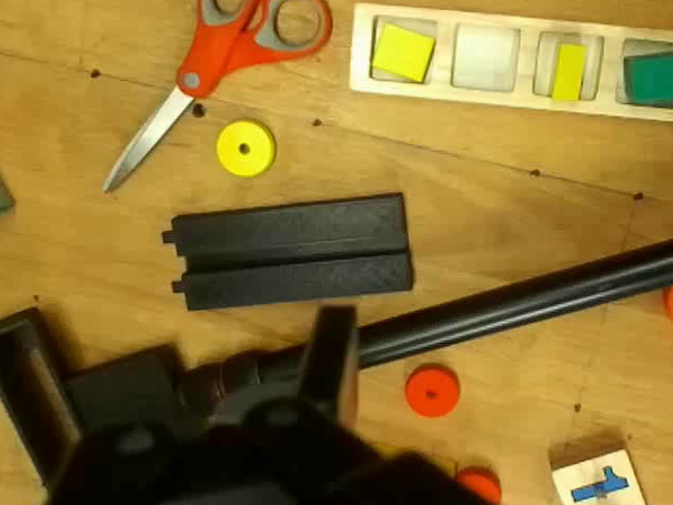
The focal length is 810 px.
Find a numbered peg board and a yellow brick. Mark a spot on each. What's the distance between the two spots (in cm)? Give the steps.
Numbered peg board: pixel (453, 56), depth: about 50.2 cm
Yellow brick: pixel (404, 48), depth: about 49.7 cm
Gap in the image plane: about 3.0 cm
Depth gap = 50.2 - 49.7 = 0.5 cm
Total distance = sqrt(gap in the image plane^2 + depth gap^2) = sqrt(3.0^2 + 0.5^2) = 3.0 cm
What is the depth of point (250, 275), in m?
0.544
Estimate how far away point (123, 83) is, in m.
0.527
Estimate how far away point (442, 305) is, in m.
0.528
